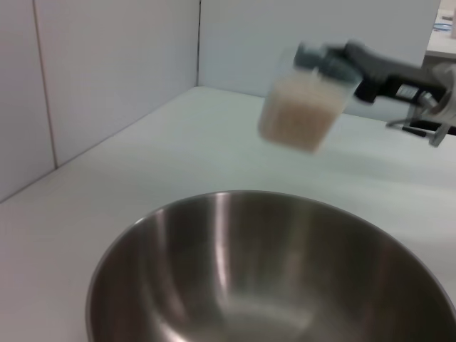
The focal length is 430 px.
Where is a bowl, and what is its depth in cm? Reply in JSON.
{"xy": [271, 286], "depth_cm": 37.4}
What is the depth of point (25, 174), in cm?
50.2
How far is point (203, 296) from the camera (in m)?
0.360
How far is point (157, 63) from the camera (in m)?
0.712
